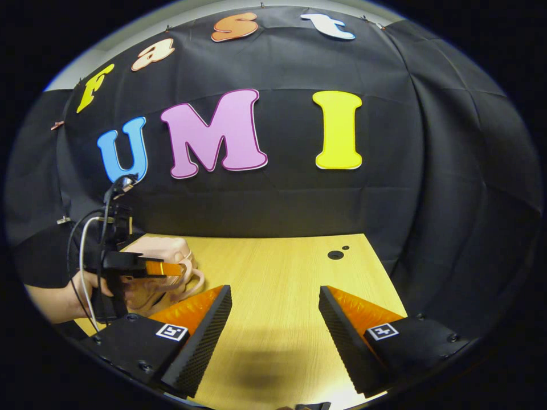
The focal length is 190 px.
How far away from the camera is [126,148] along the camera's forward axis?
0.533 m

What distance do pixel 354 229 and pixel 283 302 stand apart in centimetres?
45.2

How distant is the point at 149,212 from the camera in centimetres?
70.1

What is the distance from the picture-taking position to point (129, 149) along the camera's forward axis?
0.537 meters

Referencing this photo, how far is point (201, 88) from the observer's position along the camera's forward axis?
46.2 cm

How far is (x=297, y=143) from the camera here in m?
0.544

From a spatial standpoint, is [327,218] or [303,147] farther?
[327,218]

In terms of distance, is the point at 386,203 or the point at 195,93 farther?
the point at 386,203

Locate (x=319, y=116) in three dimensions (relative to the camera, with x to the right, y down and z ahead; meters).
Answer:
(0.145, -0.318, 0.500)

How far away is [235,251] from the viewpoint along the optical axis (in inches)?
26.42

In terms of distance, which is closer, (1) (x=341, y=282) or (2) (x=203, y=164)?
(1) (x=341, y=282)

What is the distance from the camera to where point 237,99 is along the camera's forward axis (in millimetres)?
481

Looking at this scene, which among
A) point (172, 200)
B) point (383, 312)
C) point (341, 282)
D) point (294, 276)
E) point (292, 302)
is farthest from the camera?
point (172, 200)

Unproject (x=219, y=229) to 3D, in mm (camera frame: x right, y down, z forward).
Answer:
(-229, 116, 744)

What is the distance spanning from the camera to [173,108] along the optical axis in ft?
1.587

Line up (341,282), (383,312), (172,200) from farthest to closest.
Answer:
(172,200), (341,282), (383,312)

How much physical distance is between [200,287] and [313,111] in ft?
2.317

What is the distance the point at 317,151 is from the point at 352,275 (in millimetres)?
450

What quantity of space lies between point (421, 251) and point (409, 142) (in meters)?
0.506

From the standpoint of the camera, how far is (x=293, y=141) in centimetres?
54.1

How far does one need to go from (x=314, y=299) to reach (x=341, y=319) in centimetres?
37.7

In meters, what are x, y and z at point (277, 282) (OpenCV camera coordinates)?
(0.011, 0.254, 0.486)

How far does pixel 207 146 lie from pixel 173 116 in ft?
0.630
